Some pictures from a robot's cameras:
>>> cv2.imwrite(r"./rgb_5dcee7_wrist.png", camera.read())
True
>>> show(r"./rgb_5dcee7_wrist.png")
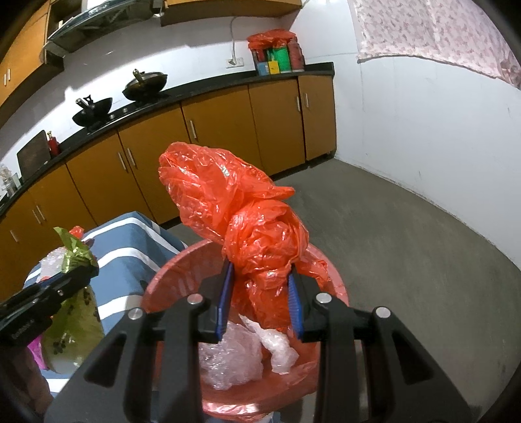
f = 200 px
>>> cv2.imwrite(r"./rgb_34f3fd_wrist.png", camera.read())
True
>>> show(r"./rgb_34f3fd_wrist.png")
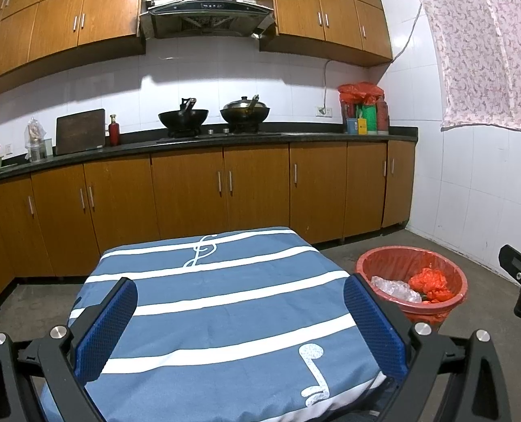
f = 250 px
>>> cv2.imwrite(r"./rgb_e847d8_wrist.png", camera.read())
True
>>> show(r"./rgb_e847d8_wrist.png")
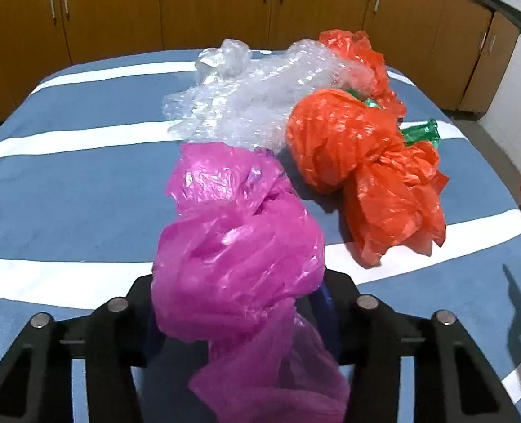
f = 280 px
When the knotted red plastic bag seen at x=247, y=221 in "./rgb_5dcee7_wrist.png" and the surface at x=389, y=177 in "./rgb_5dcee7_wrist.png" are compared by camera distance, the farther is the surface at x=389, y=177 in "./rgb_5dcee7_wrist.png".
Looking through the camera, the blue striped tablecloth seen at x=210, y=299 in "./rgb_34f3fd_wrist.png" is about 42.1 cm away.
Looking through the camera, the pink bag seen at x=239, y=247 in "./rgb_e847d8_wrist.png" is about 8.5 cm away.
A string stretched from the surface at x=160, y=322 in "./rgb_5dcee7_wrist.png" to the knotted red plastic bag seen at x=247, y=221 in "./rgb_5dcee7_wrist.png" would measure 6.4 cm.
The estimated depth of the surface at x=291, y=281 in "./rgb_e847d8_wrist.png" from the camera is 8.8 cm.
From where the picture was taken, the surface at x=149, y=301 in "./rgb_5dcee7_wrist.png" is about 23.4 cm away.
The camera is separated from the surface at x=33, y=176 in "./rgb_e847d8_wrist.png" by 16.1 cm.
